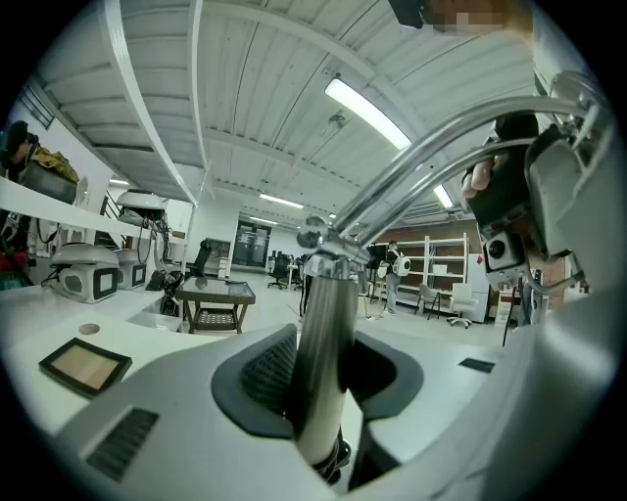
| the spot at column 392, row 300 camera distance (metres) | 2.92 |
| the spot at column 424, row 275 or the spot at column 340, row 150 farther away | spot at column 424, row 275 |
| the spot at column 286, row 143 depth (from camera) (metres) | 2.15 |
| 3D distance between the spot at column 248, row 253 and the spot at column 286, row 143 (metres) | 3.43 |
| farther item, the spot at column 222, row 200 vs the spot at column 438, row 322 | spot at column 222, row 200 |
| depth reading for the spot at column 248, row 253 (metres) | 4.50 |
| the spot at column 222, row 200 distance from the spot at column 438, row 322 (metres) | 6.49 |
